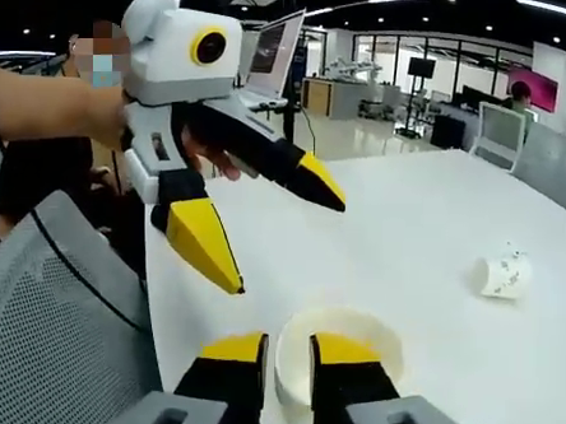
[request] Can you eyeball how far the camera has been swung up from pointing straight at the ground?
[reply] ~59 degrees
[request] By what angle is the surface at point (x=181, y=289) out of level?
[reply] ~0 degrees
